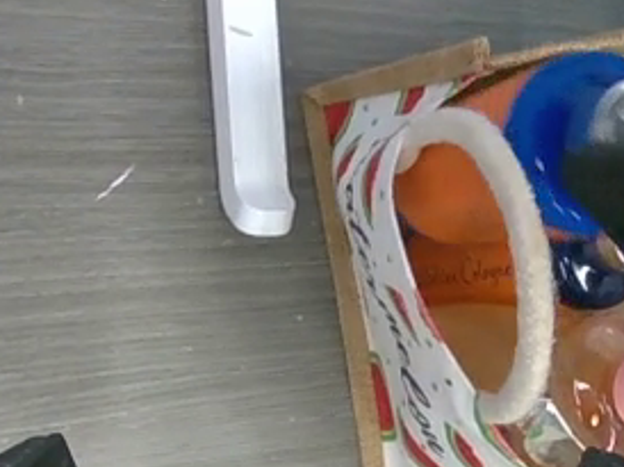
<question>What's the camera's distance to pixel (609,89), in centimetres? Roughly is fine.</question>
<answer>25 cm.</answer>
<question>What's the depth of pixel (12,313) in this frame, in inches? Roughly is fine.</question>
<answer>Estimated at 16 in.</answer>
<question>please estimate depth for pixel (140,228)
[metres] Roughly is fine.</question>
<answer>Approximately 0.44 m.</answer>
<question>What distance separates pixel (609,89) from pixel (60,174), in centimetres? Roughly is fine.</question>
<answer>They're about 26 cm apart.</answer>
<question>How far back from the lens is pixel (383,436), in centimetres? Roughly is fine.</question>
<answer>It's about 46 cm away.</answer>
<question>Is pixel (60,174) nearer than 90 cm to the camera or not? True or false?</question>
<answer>true</answer>
